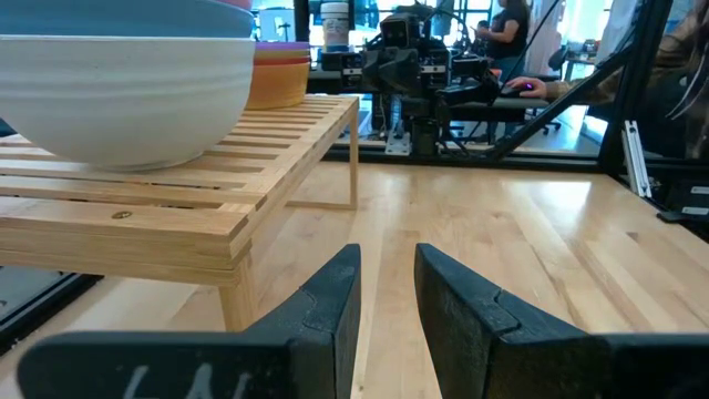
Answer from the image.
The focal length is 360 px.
sideways alignment to the blue bowl located at (153, 18): 9.9 centimetres to the left
TCP lateral offset to the white bowl located at (124, 103): 11.7 centimetres to the left
approach-axis distance from the jaw tips to the white bowl located at (124, 103): 7.2 centimetres
the yellow bowl located at (279, 81) depth along approach from fingertips: 31.0 centimetres
lateral correction for the yellow bowl located at (279, 81): left
